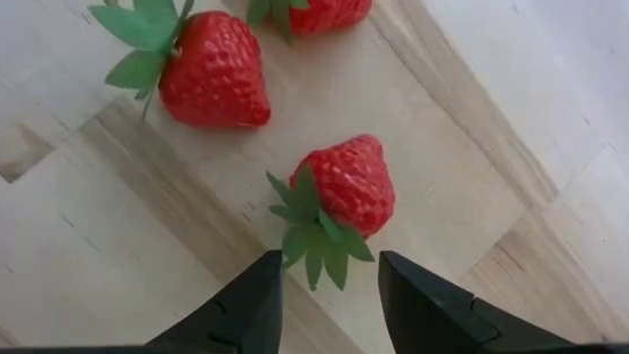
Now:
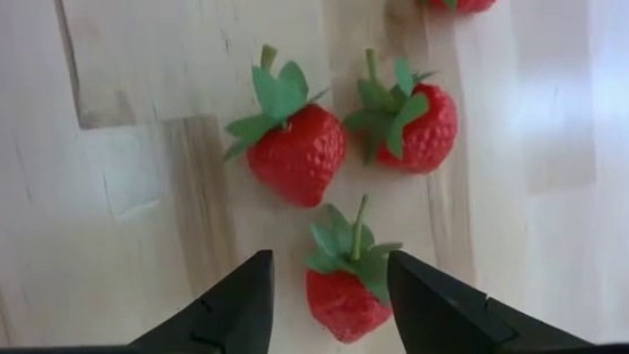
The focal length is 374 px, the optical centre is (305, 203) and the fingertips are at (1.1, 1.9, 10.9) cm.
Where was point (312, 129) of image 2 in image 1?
[198, 36]
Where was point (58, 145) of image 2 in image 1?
[1, 208]
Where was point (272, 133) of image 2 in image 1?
[168, 68]
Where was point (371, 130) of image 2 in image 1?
[273, 4]
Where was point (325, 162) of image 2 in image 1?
[232, 59]
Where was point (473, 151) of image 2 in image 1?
out of view
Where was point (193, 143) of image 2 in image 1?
[119, 133]
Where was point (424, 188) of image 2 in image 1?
[373, 32]
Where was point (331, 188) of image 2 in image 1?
[274, 89]
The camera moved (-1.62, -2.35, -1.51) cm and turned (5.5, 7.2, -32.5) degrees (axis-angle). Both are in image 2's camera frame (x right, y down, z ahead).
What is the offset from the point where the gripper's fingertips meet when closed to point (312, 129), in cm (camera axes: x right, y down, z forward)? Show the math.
In image 1: (198, 36)
Lens distortion: small
Without the rotation = (198, 36) rotated by (-5.5, -7.2, 32.5) degrees = (251, 29)
Parallax in y = 29 - 129 = -100 px
Pixels from centre = 29 - 203 = -174 px
Depth = (focal length * move down - pixels from centre * move ahead) / parallax = (374 * (-2.35) - (-174) * (-1.51)) / (-100) = (-878.9 - 262.74) / (-100) = -1141.64 / (-100) = 11.4 cm
Right of the camera = (x - centre x) * depth / focal length = (312 - 305) * 11.4 / 374 = 0.2 cm
Down from the camera = (y - centre y) * depth / focal length = (129 - 203) * 11.4 / 374 = -2.3 cm
From the fingertips = (right, down, depth) - fingertips = (0.2, -2.3, 11.4) - (1.1, 1.9, 10.9) = (-0.9, -4.2, 0.5) cm
Is that point where the fingertips would close? no
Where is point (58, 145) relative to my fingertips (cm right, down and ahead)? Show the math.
In image 1: (1, 208)
Lens distortion: small
Without the rotation = (1, 208) rotated by (-5.5, -7.2, 32.5) degrees = (-36, 50)
Parallax in y = 50 - 145 = -95 px
Pixels from centre = 50 - 203 = -153 px
Depth = (focal length * move down - pixels from centre * move ahead) / parallax = (374 * (-2.35) - (-153) * (-1.51)) / (-95) = (-878.9 - 231.03) / (-95) = -1109.93 / (-95) = 11.7 cm
Right of the camera = (x - centre x) * depth / focal length = (58 - 305) * 11.7 / 374 = -7.7 cm
Down from the camera = (y - centre y) * depth / focal length = (145 - 203) * 11.7 / 374 = -1.8 cm
From the fingertips = (right, down, depth) - fingertips = (-7.7, -1.8, 11.7) - (1.1, 1.9, 10.9) = (-8.8, -3.7, 0.8) cm
Is that point where the fingertips would close? no
